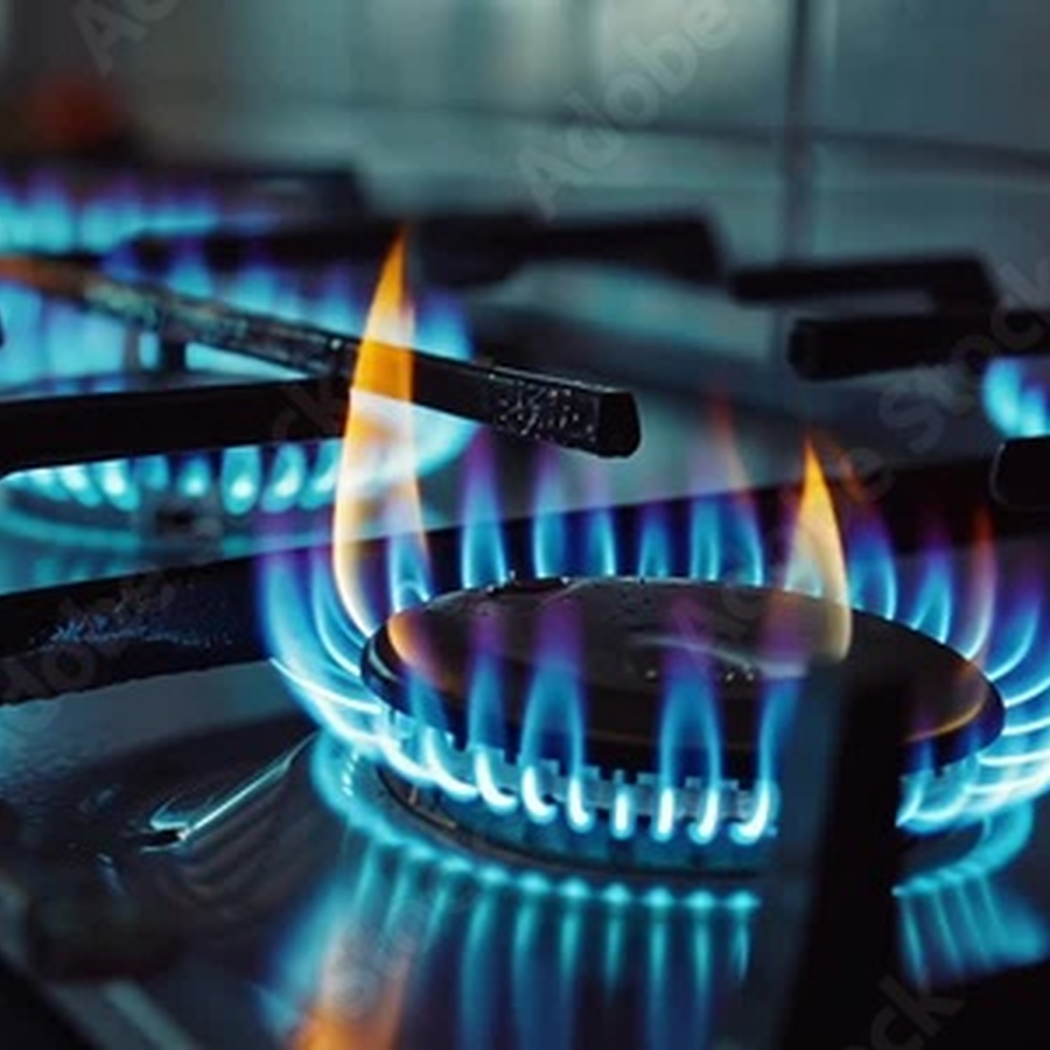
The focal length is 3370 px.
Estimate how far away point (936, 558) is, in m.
0.474
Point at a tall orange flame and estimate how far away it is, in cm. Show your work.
Position in the image: (379, 439)
Opposite edges: (358, 624), (400, 236)
Apparent size = sqrt((400 - 358)^2 + (624 - 236)^2) = 390 px
Real size: about 5.5 cm
Depth = focal length * real size / apparent size = 3370 * 5.5 / 390 = 47.5 cm
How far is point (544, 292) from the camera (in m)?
0.692
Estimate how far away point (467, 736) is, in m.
0.372
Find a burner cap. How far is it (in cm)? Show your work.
Position in the image: (649, 656)
Opposite edges: (369, 649), (992, 684)
Apparent size = sqrt((992 - 369)^2 + (684 - 649)^2) = 624 px
Real size: about 7.1 cm
Depth = focal length * real size / apparent size = 3370 * 7.1 / 624 = 38.3 cm
